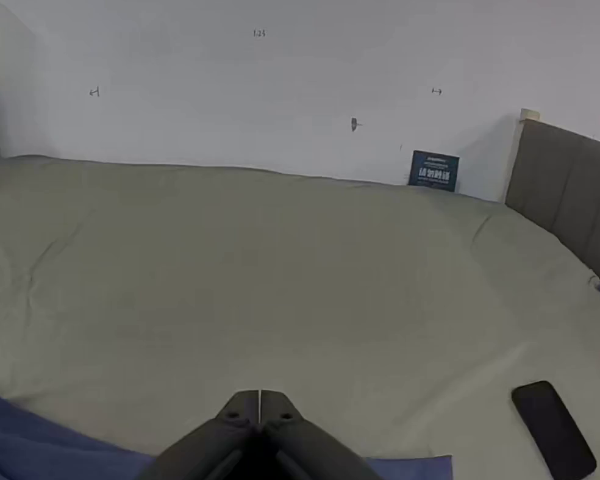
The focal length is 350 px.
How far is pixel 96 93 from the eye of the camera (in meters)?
1.11

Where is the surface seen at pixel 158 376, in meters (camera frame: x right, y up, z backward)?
(-0.159, -0.156, -0.353)

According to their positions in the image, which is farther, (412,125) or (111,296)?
(412,125)

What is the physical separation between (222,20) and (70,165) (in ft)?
2.49

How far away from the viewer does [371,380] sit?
389 mm

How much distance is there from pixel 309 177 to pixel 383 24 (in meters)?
0.58

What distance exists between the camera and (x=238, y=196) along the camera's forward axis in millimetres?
896

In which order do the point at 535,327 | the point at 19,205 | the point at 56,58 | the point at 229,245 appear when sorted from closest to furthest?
the point at 535,327, the point at 229,245, the point at 19,205, the point at 56,58

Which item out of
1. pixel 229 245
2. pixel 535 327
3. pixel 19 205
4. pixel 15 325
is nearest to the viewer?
pixel 15 325

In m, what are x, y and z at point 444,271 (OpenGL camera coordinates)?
(0.274, -0.059, -0.624)

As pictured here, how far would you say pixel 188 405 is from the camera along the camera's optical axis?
1.071ft

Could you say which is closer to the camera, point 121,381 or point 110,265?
point 121,381

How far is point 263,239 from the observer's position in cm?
68.3

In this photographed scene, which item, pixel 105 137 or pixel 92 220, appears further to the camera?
pixel 105 137

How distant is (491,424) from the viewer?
1.096 ft

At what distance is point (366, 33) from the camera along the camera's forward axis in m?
1.01

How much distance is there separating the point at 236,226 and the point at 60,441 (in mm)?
544

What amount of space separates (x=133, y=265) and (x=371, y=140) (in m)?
0.91

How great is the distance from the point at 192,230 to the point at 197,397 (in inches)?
16.20

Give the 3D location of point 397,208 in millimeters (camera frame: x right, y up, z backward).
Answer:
(268, 84, -925)

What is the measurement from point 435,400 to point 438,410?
0.049 ft

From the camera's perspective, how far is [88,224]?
655mm

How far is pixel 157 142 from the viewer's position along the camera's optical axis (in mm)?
1193
